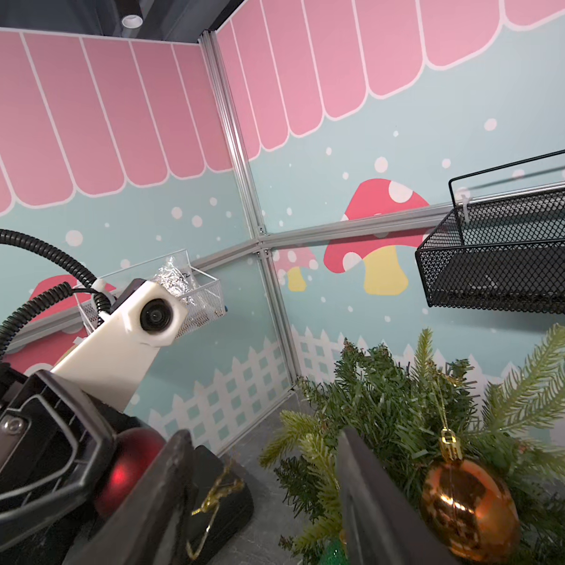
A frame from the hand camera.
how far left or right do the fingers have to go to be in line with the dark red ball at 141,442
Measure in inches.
1.8 inches left, approximately.
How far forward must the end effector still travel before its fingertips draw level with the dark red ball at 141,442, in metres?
Close to 0.013 metres.
